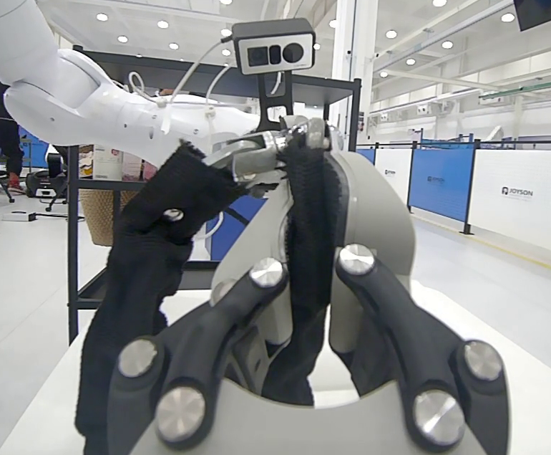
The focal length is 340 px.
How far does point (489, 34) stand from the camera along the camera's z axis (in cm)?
422.8

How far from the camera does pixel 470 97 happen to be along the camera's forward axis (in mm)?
4696

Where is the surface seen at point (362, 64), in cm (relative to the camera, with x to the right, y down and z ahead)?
(75.9, -150.2, 297.3)

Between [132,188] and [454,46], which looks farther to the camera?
[454,46]

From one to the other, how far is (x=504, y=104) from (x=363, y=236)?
552.2cm

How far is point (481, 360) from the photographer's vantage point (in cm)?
6.8

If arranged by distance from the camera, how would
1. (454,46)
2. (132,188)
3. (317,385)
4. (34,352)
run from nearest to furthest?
1. (317,385)
2. (132,188)
3. (34,352)
4. (454,46)

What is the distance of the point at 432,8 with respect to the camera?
422.0 centimetres

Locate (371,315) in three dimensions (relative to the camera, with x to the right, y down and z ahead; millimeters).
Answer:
(22, 21, 82)

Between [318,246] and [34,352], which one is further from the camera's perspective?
[34,352]

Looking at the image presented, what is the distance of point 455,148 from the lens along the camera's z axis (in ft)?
12.055

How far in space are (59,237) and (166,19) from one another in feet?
13.911

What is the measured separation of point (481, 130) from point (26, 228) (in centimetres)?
562.8

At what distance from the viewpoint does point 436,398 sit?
62 mm

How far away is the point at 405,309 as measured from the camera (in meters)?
0.078

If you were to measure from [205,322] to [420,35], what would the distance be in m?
5.978

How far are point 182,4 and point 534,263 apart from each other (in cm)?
600.4

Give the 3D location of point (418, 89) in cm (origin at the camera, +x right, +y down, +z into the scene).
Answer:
(211.4, -206.4, 481.5)

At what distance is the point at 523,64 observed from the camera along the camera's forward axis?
4.061 metres

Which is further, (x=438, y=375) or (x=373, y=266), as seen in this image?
(x=373, y=266)

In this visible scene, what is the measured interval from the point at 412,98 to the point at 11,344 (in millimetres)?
5149

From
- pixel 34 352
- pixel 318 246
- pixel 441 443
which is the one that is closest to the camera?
pixel 441 443

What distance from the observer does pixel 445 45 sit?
4.731 metres
